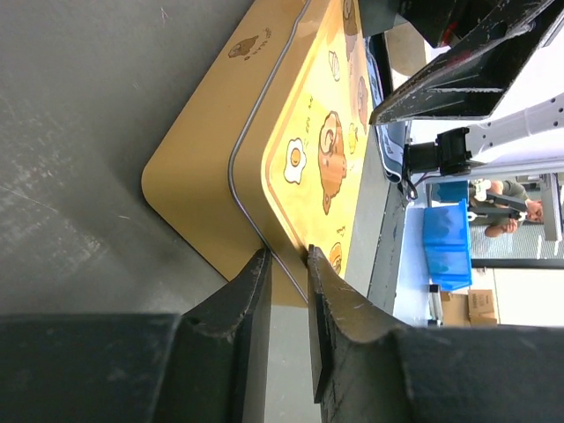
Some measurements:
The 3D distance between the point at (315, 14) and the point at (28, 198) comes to 148mm.
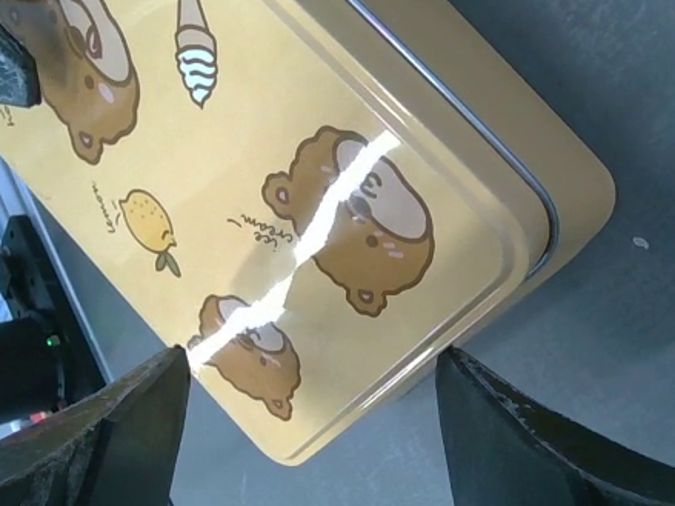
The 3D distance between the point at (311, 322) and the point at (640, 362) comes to 86mm.
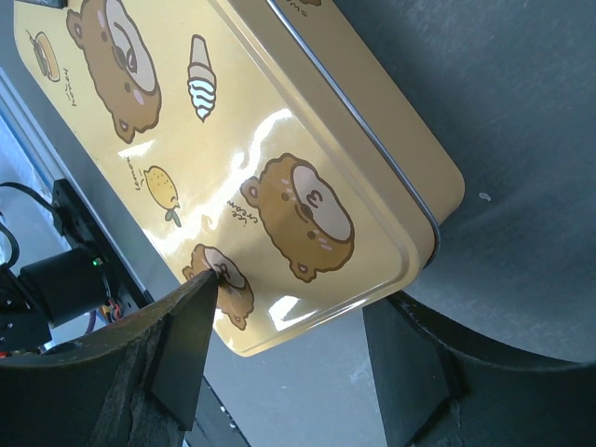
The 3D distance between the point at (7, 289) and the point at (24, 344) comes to 48mm.
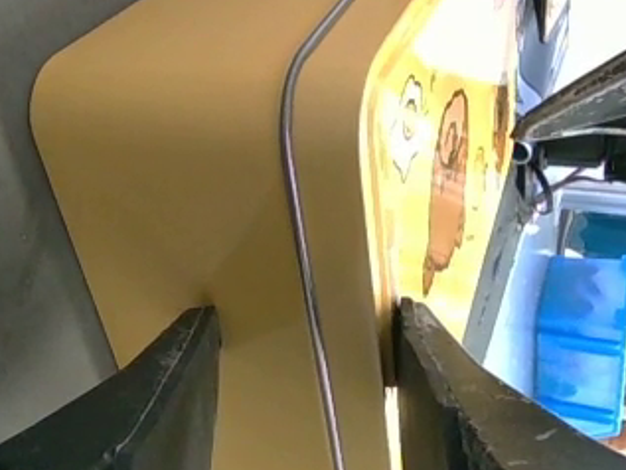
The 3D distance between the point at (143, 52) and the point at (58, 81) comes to 15mm.
